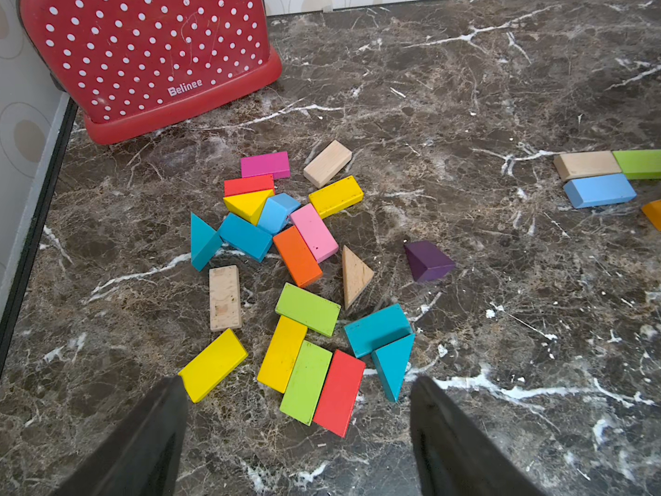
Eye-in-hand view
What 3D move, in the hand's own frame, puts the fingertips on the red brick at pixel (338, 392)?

Right: 0.040 metres / down: 0.169 metres / forward: 0.120 metres.

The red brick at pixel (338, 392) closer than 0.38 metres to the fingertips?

Yes.

